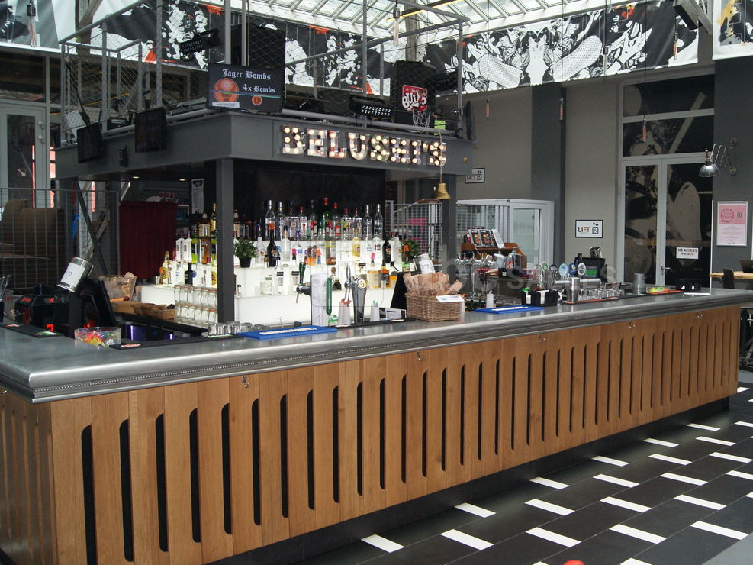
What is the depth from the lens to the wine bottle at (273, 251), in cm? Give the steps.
Opposite edges: (270, 237), (274, 267)
Real span across the view ≈ 23.8 cm
Span in the image = √((274 − 270)² + (267 − 237)²) = 30 px
Focal length ≈ 770 px
Depth = focal length × real span / span in the image = 770 × 23.8 / 30 = 610.9 cm
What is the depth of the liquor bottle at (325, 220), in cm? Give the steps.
Opposite edges: (325, 197), (325, 239)
Real span across the view ≈ 36.4 cm
Span in the image = 239 − 197 = 42 px
Depth = focal length × real span / span in the image = 770 × 36.4 / 42 = 667.3 cm
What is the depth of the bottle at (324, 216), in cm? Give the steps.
Opposite edges: (325, 197), (325, 239)
Real span across the view ≈ 36.3 cm
Span in the image = 239 − 197 = 42 px
Depth = focal length × real span / span in the image = 770 × 36.3 / 42 = 665.5 cm
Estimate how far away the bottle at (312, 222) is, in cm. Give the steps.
Opposite edges: (312, 199), (313, 239)
Real span across the view ≈ 33.2 cm
Span in the image = √((313 − 312)² + (239 − 199)²) = 40 px
Depth = focal length × real span / span in the image = 770 × 33.2 / 40 = 639.1 cm
